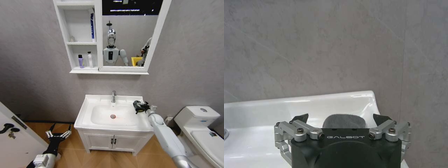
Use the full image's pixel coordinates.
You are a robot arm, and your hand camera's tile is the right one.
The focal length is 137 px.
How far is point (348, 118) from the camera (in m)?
0.282
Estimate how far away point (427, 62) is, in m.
0.321
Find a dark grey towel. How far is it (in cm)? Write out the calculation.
Position in the image: (343, 121)
Edges: (324, 121), (365, 121)
Apparent span = 365 − 324 = 41 px
Real span ≈ 8.5 cm
Depth = focal length × real span ÷ apparent span = 137 × 8.5 ÷ 41 = 28.4 cm
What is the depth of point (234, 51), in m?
0.316
